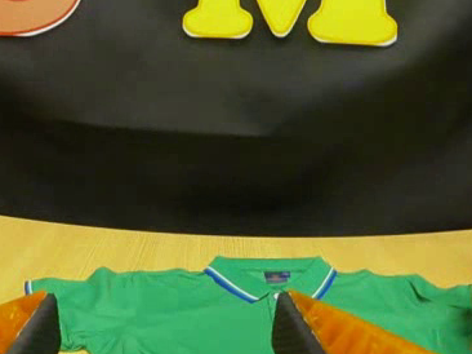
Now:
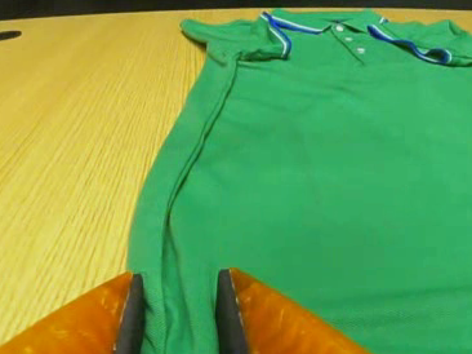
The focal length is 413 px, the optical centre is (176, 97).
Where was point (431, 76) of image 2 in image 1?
out of view
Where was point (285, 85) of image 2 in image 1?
out of view
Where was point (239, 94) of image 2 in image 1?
out of view
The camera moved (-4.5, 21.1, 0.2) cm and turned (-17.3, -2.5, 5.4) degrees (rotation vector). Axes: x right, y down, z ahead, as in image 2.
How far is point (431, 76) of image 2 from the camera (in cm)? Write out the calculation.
Match in image 1: out of view, so can't triangulate
Depth by eye ≈ 31.8 cm
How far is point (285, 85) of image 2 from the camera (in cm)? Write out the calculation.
Match in image 1: out of view, so can't triangulate
Depth by eye ≈ 33.1 cm
